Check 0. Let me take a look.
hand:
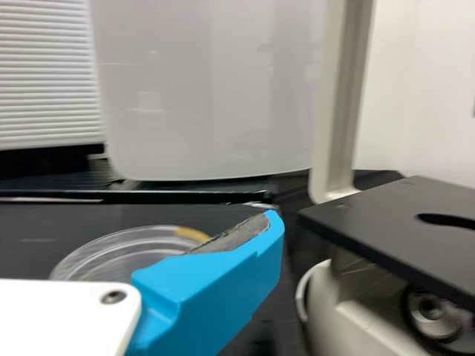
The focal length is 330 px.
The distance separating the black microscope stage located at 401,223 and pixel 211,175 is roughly 9 in.
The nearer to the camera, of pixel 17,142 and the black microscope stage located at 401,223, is the black microscope stage located at 401,223.
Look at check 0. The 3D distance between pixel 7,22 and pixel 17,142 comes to 6 in.
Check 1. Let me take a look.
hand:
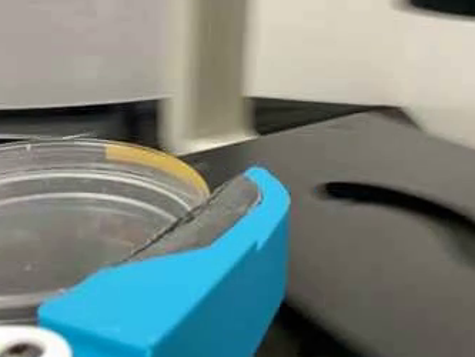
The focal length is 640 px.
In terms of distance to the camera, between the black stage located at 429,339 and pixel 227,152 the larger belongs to pixel 227,152.
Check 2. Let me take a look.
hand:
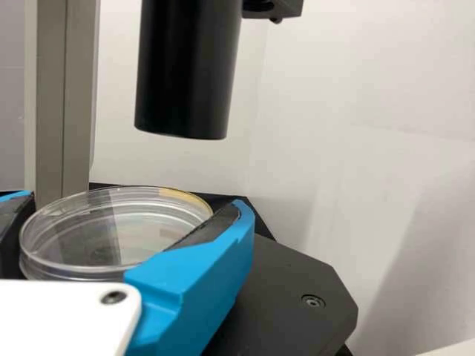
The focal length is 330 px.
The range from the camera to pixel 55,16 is 9 in.
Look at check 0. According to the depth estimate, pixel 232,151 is 16 in from the camera.
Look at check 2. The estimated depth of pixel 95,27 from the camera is 10 in.
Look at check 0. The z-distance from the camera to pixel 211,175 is 17 in.
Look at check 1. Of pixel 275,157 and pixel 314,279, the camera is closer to pixel 314,279.
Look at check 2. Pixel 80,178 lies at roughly 11 in from the camera.
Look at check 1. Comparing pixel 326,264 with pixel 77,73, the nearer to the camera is pixel 326,264.
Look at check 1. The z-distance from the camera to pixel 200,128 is 13 in.
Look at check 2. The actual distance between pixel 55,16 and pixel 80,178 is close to 5 in.
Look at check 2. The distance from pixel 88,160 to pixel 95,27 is 4 in.
